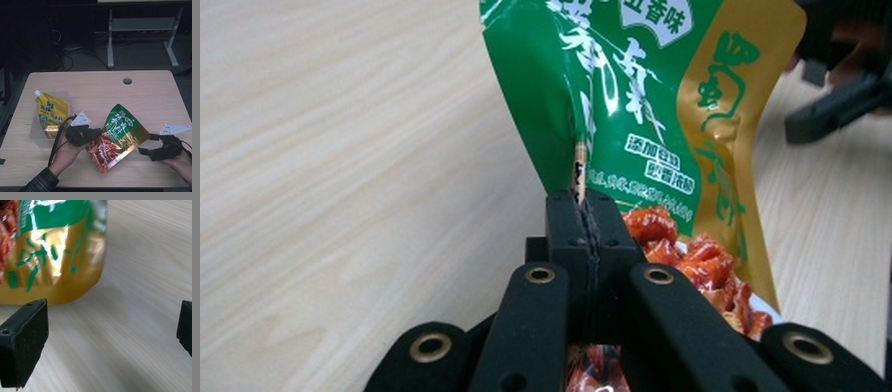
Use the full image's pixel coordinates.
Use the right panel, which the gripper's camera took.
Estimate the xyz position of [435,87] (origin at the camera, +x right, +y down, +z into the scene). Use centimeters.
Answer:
(-8.4, -8.3, 26.9)

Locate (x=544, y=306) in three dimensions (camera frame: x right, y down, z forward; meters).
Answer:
(0.000, 0.019, 0.062)

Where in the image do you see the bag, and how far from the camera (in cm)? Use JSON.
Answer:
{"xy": [657, 106], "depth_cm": 14.8}

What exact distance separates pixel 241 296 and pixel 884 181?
427mm

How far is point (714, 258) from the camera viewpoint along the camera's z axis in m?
0.138

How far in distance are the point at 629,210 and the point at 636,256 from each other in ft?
0.190

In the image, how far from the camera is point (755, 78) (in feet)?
0.543

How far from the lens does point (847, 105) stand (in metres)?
0.244

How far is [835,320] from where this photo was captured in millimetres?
200

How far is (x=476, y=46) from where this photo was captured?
307mm

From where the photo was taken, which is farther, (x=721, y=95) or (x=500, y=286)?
(x=500, y=286)

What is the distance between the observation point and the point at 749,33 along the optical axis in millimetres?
154

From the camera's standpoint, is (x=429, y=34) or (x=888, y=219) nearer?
(x=888, y=219)

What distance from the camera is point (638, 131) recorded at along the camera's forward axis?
0.454ft

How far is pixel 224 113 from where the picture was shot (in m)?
0.228

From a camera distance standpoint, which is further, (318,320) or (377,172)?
(377,172)

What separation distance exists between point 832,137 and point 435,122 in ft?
1.072

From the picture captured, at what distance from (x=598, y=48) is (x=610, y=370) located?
10.7 cm
